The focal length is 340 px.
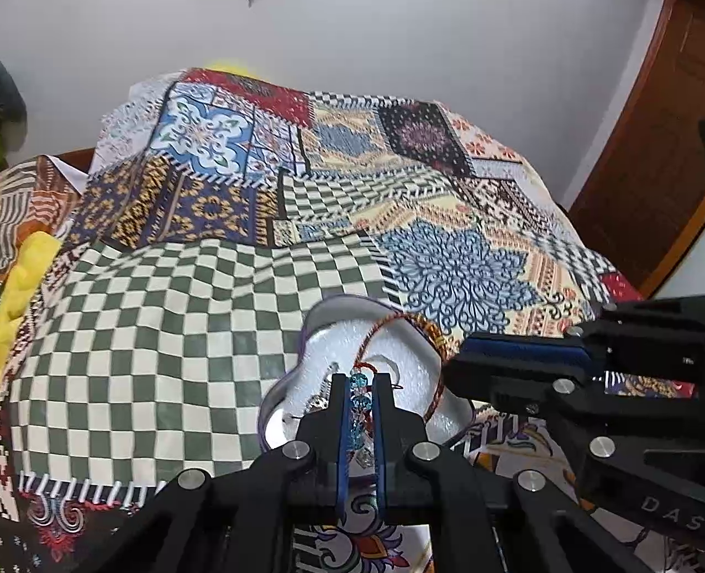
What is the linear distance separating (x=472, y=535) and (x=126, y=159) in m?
0.438

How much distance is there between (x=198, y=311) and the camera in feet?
0.625

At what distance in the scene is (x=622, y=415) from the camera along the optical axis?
66 mm

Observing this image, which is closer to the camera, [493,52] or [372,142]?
[372,142]

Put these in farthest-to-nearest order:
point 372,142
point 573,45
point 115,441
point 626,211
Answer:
point 626,211 → point 573,45 → point 372,142 → point 115,441

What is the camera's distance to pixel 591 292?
258 mm

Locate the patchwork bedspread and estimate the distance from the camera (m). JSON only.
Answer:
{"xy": [230, 297], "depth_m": 0.209}

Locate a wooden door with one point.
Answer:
(683, 126)

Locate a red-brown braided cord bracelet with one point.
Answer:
(429, 330)

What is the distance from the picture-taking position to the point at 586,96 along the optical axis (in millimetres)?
1344

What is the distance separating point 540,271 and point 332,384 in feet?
0.712

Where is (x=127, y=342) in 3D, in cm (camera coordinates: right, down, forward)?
(-12.4, 3.0, 15.6)

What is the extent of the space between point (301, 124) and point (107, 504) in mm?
559

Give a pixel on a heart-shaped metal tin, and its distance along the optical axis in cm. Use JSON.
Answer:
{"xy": [341, 319], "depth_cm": 18.3}

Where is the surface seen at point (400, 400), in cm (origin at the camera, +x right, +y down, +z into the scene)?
(2.4, 5.7, 16.0)

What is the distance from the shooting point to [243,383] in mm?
173

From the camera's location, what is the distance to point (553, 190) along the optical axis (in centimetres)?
185.7

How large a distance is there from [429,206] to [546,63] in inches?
62.23

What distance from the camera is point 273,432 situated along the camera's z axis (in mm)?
134

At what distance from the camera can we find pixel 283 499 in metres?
0.062

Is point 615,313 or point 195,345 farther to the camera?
point 195,345
